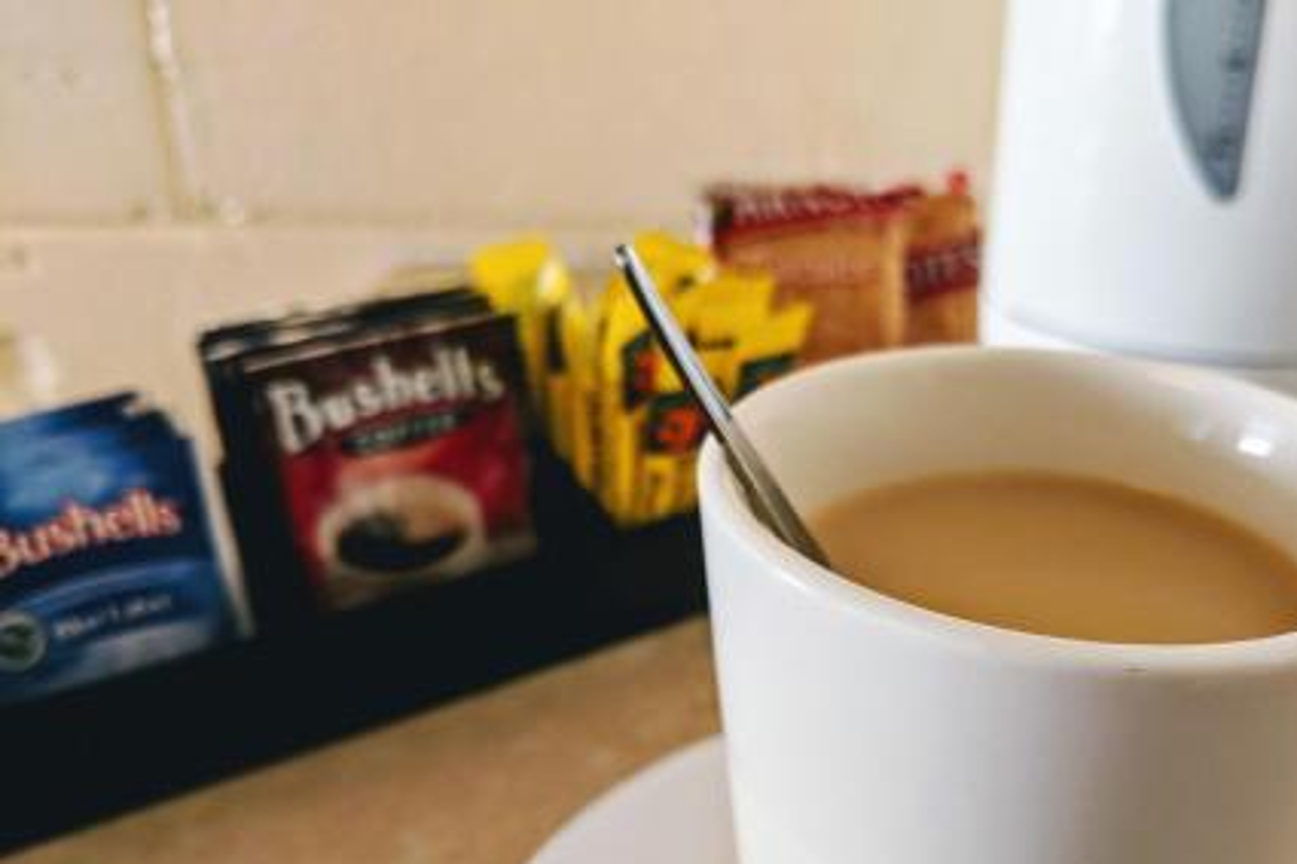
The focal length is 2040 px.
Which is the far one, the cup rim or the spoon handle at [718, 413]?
The spoon handle, it's more distant.
